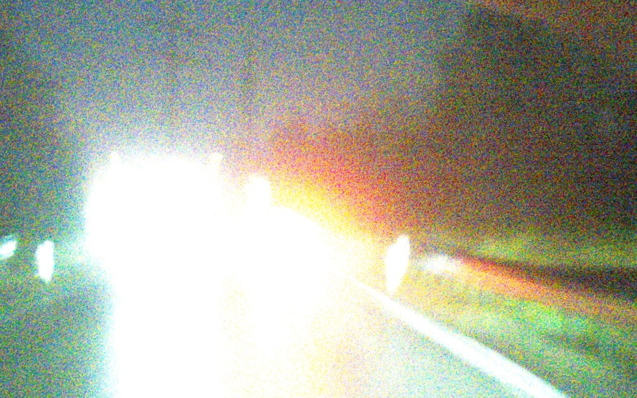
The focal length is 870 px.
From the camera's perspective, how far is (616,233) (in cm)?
2324

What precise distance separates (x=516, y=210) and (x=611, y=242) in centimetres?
759

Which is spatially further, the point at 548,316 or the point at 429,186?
the point at 429,186

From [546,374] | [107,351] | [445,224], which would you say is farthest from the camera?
[445,224]

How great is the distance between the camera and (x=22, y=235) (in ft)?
114

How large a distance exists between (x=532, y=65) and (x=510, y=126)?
2232 millimetres

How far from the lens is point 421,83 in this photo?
3341 cm

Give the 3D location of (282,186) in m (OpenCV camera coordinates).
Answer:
(-3.27, -1.06, 78.32)

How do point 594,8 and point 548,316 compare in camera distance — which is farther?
point 548,316

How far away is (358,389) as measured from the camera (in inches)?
327

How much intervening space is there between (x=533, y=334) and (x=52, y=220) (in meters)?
37.5

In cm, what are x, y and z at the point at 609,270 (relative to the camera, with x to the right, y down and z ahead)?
(695, 163, 2068)

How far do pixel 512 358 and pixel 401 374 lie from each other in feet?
5.47

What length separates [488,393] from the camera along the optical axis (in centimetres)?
793

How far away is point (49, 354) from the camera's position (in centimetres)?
1074

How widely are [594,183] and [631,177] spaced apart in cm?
106

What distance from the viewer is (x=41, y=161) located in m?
53.5

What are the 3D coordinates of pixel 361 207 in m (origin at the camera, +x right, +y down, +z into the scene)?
(2.76, 0.52, 55.40)

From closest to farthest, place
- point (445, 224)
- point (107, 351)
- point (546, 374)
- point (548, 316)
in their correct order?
1. point (546, 374)
2. point (107, 351)
3. point (548, 316)
4. point (445, 224)

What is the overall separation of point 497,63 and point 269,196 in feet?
158

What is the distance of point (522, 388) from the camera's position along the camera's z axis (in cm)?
868

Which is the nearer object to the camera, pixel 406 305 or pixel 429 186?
pixel 406 305

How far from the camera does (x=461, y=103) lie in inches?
1312
